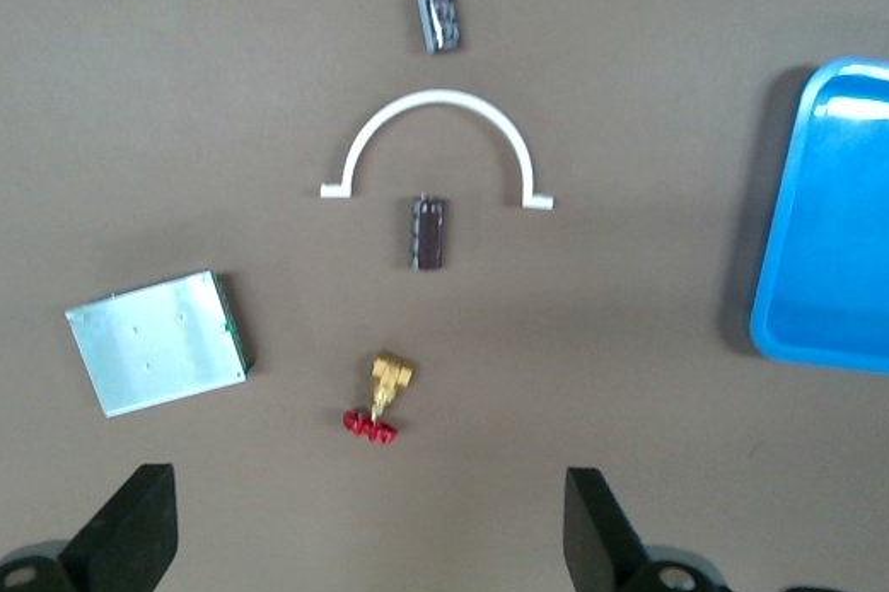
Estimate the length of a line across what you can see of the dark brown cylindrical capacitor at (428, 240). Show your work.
Real size ≈ 6.5 cm
Edges: (428, 195), (428, 270)
Size in pixels = 270 − 195 = 75 px
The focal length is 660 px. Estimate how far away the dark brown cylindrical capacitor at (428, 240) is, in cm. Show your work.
Distance = focal length × real size / size in pixels = 660 × 6.5 / 75 = 57.2 cm
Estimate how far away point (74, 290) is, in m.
0.589
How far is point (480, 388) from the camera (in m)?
0.616
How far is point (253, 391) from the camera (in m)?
0.611
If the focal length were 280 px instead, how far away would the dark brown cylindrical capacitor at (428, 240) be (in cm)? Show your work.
Distance = focal length × real size / size in pixels = 280 × 6.5 / 75 = 24.3 cm
